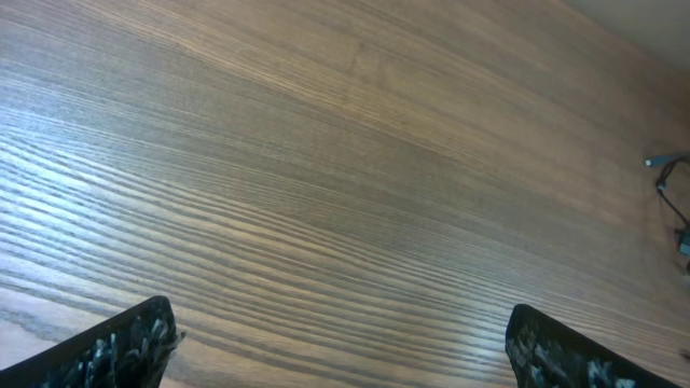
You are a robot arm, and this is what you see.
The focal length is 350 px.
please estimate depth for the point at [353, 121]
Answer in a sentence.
It's roughly 36 centimetres from the lens.

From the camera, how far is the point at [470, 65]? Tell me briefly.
45 centimetres.

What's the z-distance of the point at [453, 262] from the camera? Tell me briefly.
Around 36 centimetres.

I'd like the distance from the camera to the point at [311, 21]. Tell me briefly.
Maybe 38 centimetres.

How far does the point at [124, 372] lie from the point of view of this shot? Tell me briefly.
Estimated at 8 centimetres.

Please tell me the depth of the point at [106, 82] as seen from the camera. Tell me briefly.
Somewhere near 28 centimetres.

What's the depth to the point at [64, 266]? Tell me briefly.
Somewhere near 24 centimetres.

